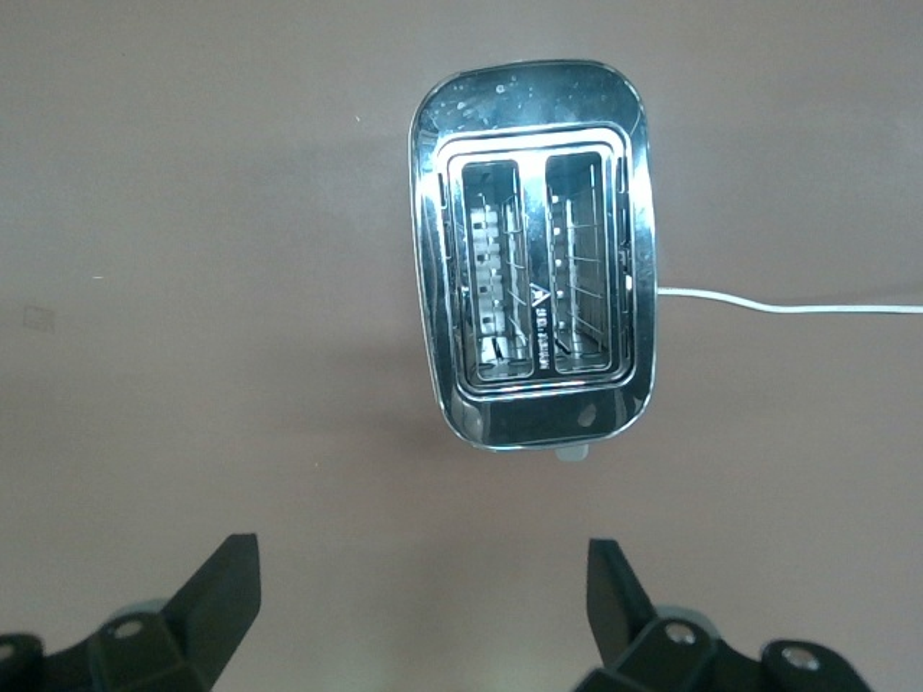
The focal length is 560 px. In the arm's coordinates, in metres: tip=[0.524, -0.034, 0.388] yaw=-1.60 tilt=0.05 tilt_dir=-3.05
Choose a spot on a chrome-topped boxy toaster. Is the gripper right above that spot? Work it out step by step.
Chrome-topped boxy toaster: pixel (530, 179)
Spot straight below the gripper: (443, 386)
Error right in the picture: about 0.057 m
Error up in the picture: about 0.133 m
Picture right, in the arm's axes = (cos(yaw), sin(yaw)) = (cos(-1.60), sin(-1.60)) = (-0.029, -1.000)
Picture up, in the arm's axes = (-sin(yaw), cos(yaw)) = (1.000, -0.029)
Move = error right * picture right + error up * picture up = 0.057 * (-0.029, -1.000) + 0.133 * (1.000, -0.029) = (0.131, -0.061) m
Goal = tip + move = (0.524, -0.034) + (0.131, -0.061) = (0.655, -0.095) m
Distance to move = sqrt(0.131^2 + (-0.061)^2) = 0.145 m
Lined up (within 0.02 m)? 0.145 >= 0.02, so no
